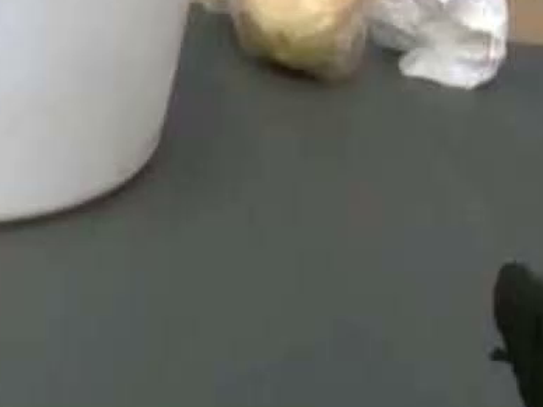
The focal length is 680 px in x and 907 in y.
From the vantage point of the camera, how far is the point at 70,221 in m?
0.237

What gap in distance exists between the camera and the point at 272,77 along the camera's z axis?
399mm

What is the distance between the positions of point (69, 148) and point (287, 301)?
8.3cm

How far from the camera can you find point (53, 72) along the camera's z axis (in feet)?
0.682

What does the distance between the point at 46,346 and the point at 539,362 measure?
0.127 metres

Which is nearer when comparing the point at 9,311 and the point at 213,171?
the point at 9,311

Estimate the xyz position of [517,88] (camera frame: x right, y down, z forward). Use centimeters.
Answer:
(15.9, -5.6, 48.2)

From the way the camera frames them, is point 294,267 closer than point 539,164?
Yes

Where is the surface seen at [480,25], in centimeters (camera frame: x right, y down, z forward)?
(12.8, -8.2, 45.5)

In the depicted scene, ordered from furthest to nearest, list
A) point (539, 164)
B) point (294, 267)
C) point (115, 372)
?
point (539, 164), point (294, 267), point (115, 372)

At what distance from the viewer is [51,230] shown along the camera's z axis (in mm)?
231

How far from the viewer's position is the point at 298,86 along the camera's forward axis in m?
0.394

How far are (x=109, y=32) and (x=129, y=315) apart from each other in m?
0.069

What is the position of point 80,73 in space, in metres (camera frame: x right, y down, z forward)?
(-0.062, -0.032, 0.215)

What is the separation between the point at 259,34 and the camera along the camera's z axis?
399 mm

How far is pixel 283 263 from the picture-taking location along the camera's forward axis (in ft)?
0.800

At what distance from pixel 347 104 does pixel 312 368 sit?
204mm

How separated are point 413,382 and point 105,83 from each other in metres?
0.122

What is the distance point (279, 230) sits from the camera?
0.263 m

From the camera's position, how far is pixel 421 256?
10.57 inches

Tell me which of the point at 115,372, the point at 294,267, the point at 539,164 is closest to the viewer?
the point at 115,372

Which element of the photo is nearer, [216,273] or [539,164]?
[216,273]

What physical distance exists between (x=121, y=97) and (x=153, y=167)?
50mm
